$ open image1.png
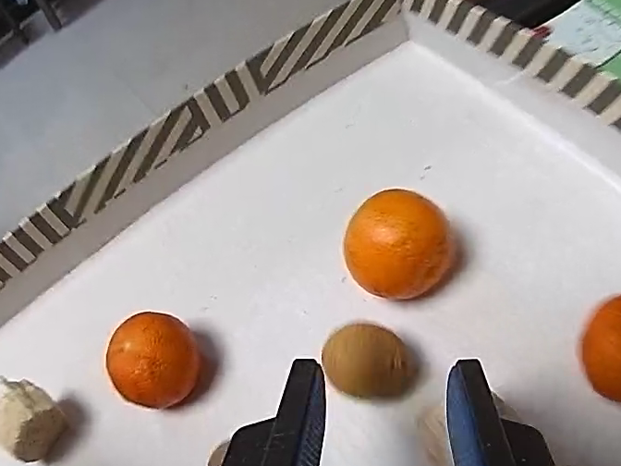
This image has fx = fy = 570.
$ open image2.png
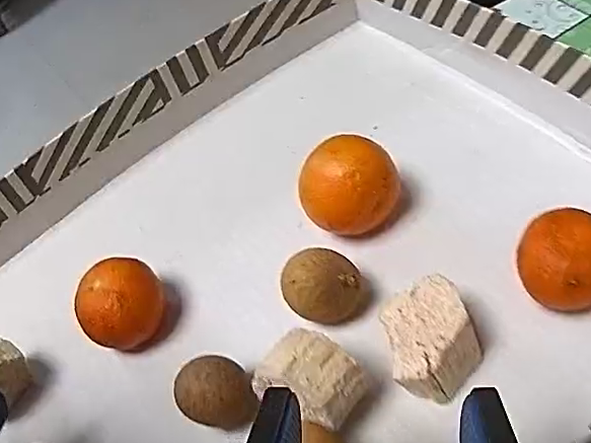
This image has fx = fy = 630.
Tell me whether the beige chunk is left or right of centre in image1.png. left
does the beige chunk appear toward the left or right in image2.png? right
